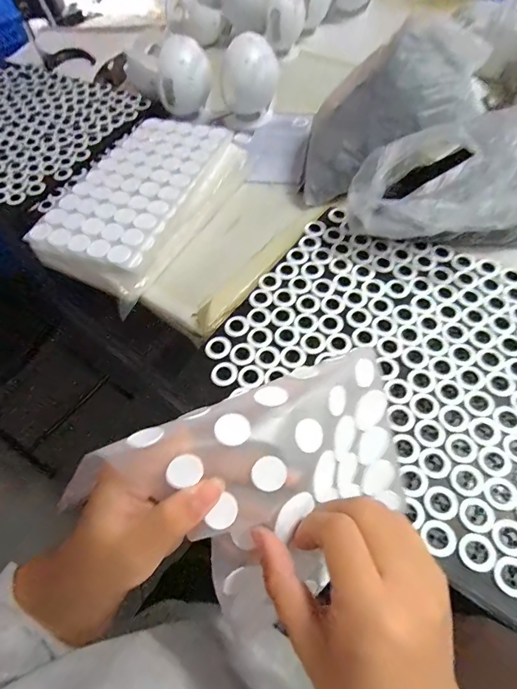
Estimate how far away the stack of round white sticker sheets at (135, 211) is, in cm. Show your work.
Opposite edges: (221, 126), (76, 279)
Actual span ≈ 30.6 cm
Apparent span = √((221 − 76)² + (279 − 126)²) = 211 px
Focal length ≈ 390 px
Distance from the camera = focal length × actual span / apparent span = 390 × 30.6 / 211 = 56.6 cm
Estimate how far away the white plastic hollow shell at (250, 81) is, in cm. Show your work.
Opposite edges: (250, 31), (250, 120)
Actual span ≈ 15.6 cm
Apparent span = 120 − 31 = 89 px
Distance from the camera = focal length × actual span / apparent span = 390 × 15.6 / 89 = 68.4 cm
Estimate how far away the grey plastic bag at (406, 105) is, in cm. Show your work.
Opposite edges: (304, 159), (489, 48)
Actual span ≈ 29.9 cm
Apparent span = √((489 − 304)² + (159 − 48)²) = 216 px
Distance from the camera = focal length × actual span / apparent span = 390 × 29.9 / 216 = 54.0 cm
